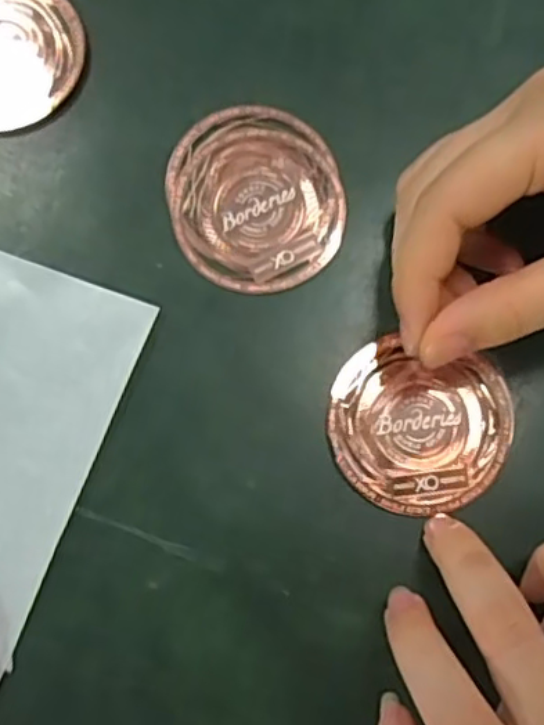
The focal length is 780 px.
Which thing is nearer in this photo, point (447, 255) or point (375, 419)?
point (447, 255)

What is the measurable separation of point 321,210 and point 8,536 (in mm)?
154

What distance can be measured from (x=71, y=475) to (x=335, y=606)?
9.7 centimetres

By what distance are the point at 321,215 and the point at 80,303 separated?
3.55 inches

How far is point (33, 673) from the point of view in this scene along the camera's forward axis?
0.244 meters

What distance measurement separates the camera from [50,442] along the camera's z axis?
262 mm

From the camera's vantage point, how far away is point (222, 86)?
29.8 centimetres

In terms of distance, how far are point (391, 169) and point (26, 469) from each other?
0.544 ft

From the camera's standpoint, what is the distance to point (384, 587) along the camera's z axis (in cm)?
24.6

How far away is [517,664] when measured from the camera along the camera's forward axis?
0.654 ft

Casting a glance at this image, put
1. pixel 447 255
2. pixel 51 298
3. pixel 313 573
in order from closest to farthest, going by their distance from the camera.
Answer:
pixel 447 255
pixel 313 573
pixel 51 298

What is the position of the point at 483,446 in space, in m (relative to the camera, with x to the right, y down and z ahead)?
(0.072, 0.029, 0.258)

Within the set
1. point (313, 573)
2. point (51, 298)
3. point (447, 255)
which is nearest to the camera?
point (447, 255)

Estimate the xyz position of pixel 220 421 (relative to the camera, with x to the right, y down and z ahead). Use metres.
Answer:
(-0.017, 0.021, 0.265)

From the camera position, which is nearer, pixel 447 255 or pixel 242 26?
pixel 447 255

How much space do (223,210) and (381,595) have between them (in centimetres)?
14.4

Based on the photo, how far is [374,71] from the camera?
30.0 cm

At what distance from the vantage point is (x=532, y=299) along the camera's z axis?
0.740ft

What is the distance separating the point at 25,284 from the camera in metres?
0.280

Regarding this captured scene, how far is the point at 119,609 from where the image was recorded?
0.820 feet

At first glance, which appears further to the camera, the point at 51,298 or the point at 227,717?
the point at 51,298

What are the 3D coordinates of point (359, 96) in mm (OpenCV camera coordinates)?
(33, -98, 298)

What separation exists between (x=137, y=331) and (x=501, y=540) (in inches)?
5.53
